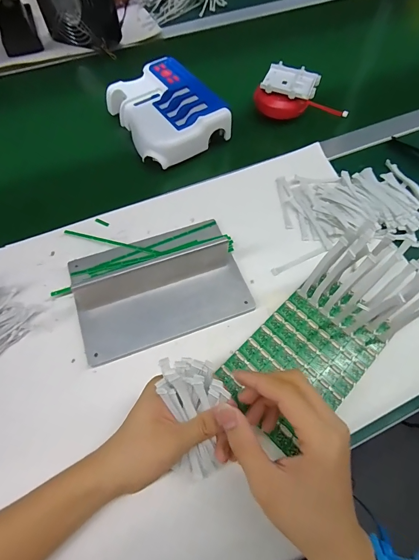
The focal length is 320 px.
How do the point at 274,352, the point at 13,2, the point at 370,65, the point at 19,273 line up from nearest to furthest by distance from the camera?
1. the point at 274,352
2. the point at 19,273
3. the point at 13,2
4. the point at 370,65

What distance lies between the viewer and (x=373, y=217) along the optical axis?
0.445 meters

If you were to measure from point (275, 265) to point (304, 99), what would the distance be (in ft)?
0.990

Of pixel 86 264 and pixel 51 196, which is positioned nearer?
pixel 86 264

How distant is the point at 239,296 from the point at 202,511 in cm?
22.4

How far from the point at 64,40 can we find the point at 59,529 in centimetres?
83.4

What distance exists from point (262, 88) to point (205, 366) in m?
0.469

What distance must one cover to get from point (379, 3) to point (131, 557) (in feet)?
4.112

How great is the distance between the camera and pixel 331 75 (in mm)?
919

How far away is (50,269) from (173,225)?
169mm

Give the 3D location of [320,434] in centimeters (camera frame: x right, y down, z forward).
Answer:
(7.8, 10.9, 22.5)

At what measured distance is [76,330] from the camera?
373 mm

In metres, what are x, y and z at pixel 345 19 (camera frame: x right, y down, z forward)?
(0.357, -0.681, 0.840)

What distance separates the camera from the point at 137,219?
0.446 m

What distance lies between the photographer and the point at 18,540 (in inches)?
9.57

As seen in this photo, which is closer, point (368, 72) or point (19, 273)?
point (19, 273)

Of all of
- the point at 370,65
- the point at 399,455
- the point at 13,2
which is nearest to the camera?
the point at 13,2

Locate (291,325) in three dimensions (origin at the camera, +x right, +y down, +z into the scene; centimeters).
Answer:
(9.3, 5.2, 36.5)

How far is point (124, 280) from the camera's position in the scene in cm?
38.0

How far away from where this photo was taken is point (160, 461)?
0.894 feet

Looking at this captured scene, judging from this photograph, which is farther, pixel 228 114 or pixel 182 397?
pixel 228 114

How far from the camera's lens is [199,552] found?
1.009 ft

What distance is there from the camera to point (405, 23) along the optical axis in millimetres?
911
